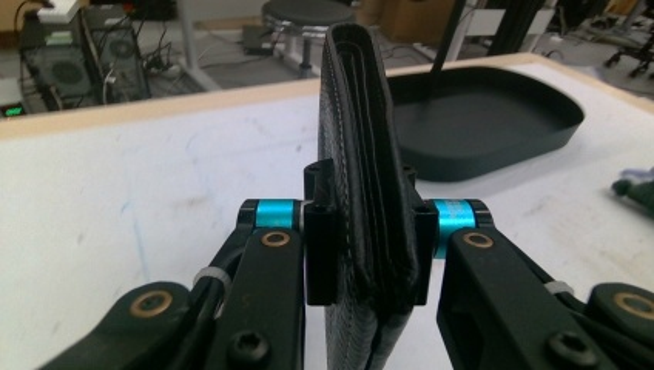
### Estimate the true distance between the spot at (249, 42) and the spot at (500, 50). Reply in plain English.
My estimate is 1461 mm.

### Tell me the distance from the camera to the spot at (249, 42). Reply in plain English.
2104 mm.

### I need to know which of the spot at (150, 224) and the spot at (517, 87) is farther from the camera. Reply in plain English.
Probably the spot at (517, 87).

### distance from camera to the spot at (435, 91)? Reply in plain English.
Depth: 437 mm.

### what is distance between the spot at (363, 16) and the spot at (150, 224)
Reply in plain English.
Around 2895 mm, point to point.

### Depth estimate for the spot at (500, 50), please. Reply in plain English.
About 1330 mm.

